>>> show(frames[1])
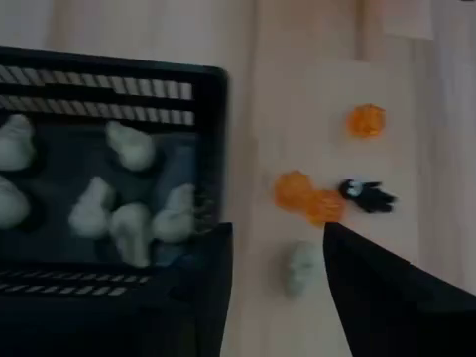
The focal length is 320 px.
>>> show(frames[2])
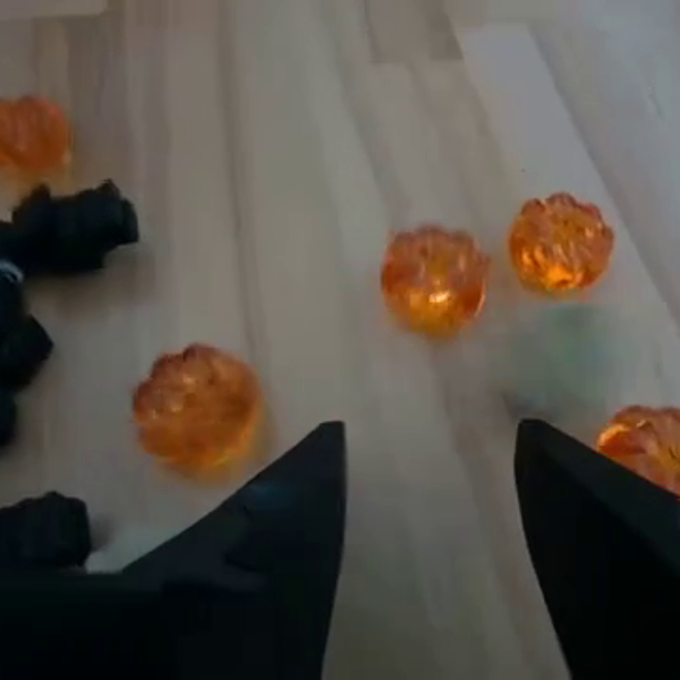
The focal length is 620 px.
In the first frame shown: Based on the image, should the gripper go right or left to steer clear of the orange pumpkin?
left
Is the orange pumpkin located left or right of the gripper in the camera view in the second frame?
left
